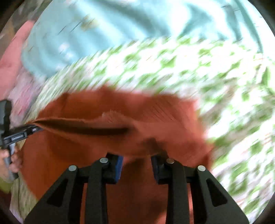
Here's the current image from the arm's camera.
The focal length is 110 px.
How far away does the garment seen at (x=137, y=110) sit from the point where this was shot? Reply in plain English. Answer: Estimated at 155 mm.
How much distance separates the camera from pixel (x=127, y=113)? Reply in plain English. Answer: Roughly 159 mm from the viewpoint.
Measure the straight-line distance from pixel (x=65, y=40) to the garment seen at (x=137, y=110). Reply in plain English. Answer: 337 mm or so.
What's the depth to pixel (x=172, y=174)? Reply in plain English. Answer: Maybe 64 mm.
Estimate the real-world distance between pixel (x=147, y=191) and pixel (x=172, y=33). Reply in plain English. Answer: approx 291 mm
Let me know the depth of pixel (x=193, y=31). Reply in plain English. Answer: Maybe 157 mm.
what is distance of pixel (x=172, y=33) to the camera
Reply in plain English. Answer: I'd estimate 176 mm.
Estimate the distance between the camera and pixel (x=147, y=191). Reply in plain English. Answer: Estimated at 98 mm.
